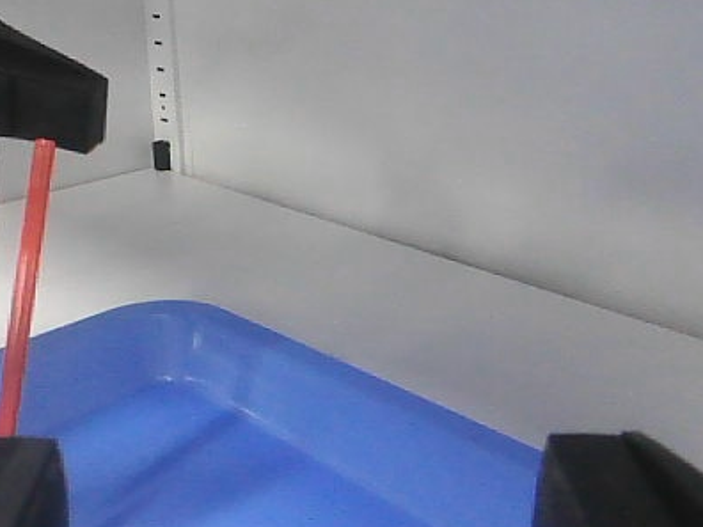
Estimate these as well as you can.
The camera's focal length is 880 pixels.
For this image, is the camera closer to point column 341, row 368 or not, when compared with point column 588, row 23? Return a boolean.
True
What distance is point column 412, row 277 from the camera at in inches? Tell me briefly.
About 20.4 inches.
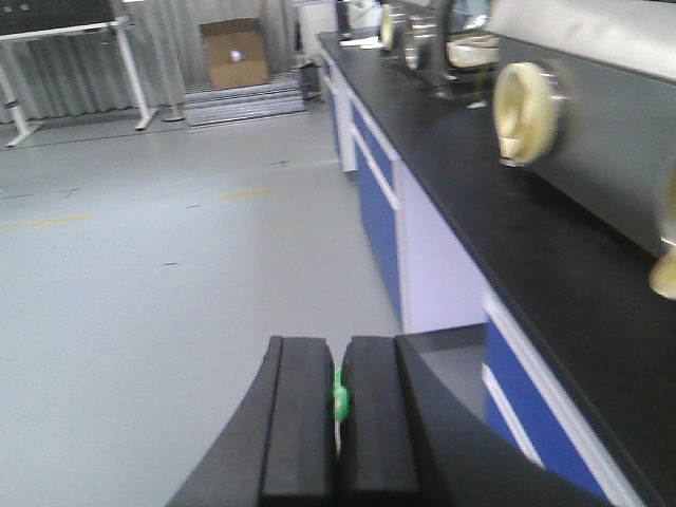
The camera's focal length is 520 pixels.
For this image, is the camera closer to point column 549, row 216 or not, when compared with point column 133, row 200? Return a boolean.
True
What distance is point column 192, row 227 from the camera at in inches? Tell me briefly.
About 103.1 inches.
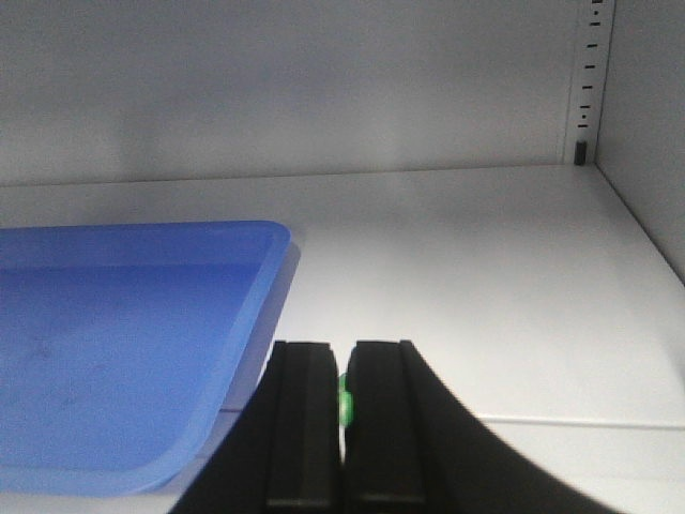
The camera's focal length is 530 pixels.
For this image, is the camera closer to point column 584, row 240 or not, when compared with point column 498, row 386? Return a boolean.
False
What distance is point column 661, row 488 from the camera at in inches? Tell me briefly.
About 9.6 inches.
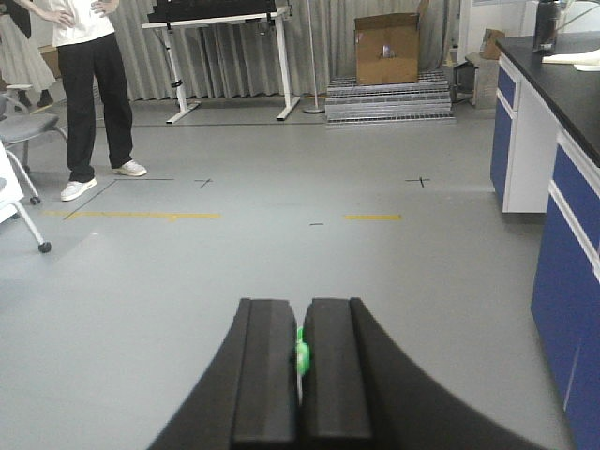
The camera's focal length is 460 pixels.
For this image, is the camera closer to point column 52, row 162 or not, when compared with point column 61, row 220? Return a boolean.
False
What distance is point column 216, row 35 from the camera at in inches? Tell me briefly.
About 172.1 inches.
